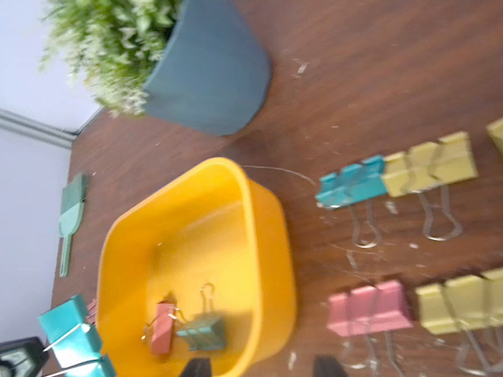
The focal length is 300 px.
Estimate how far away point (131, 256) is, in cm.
38.0
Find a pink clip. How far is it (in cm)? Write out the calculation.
Pixel: (371, 309)
Edges: (329, 315), (406, 303)
Span in the image = √((406 − 329)² + (315 − 303)²) = 78 px
Real span ≈ 5.2 cm
Distance = focal length × real span / span in the image = 300 × 5.2 / 78 = 20.0 cm
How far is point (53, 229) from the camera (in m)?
0.710
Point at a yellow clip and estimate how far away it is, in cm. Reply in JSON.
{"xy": [488, 299], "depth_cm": 16.6}
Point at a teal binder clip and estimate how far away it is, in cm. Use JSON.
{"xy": [70, 331], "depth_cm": 17.5}
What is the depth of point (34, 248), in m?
0.673
